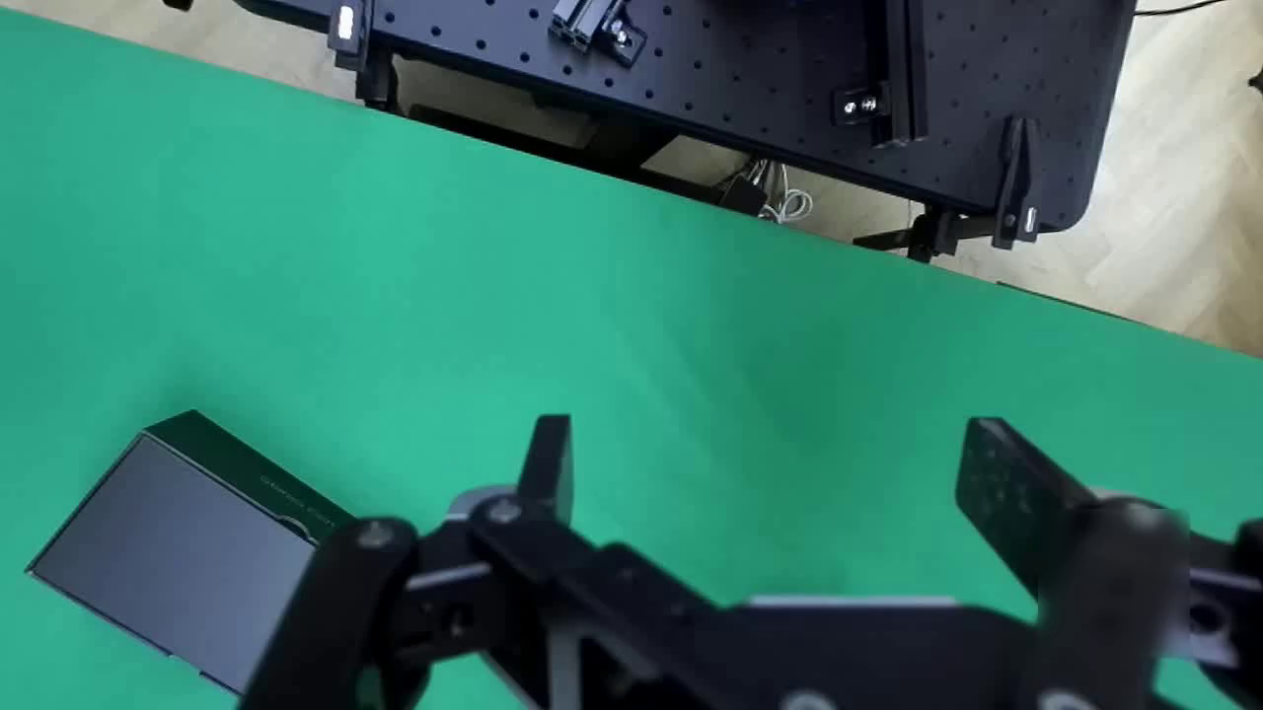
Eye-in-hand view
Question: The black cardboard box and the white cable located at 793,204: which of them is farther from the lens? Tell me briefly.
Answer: The white cable, I'd say.

